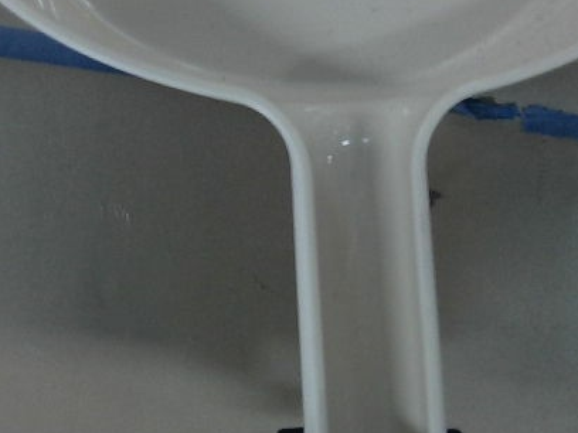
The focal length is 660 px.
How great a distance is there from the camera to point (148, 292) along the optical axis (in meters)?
0.229

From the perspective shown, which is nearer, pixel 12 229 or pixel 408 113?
pixel 408 113

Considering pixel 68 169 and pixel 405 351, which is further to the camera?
pixel 68 169

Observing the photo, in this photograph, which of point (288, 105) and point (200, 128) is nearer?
point (288, 105)

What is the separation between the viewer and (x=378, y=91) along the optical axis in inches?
7.91

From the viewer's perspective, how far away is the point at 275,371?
0.231 metres

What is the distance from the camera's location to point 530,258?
0.739ft

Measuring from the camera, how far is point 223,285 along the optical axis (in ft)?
0.749

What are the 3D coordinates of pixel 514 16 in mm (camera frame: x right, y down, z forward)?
(70, -62, 203)

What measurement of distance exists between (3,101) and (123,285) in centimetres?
7.3

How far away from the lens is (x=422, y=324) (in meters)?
0.139

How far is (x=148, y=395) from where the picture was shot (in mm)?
232

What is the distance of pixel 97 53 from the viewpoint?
17.2 cm

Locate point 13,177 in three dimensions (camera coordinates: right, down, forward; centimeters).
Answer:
(-9.3, -1.3, 22.6)

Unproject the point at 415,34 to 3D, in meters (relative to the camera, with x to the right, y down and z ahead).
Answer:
(0.040, -0.058, 0.209)

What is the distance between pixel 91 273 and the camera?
22.9cm

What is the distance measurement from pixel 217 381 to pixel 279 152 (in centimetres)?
8.4

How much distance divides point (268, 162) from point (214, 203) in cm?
2.3

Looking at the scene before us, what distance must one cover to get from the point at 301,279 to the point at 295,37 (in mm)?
97
